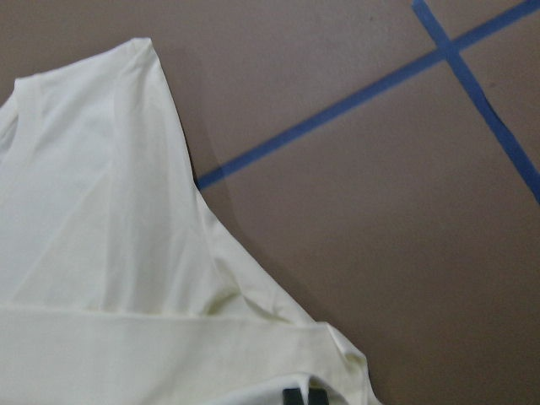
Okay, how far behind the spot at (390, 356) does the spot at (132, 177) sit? 0.066 m
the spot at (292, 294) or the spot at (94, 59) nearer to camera The spot at (292, 294)
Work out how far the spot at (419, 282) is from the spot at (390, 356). 0.052 m
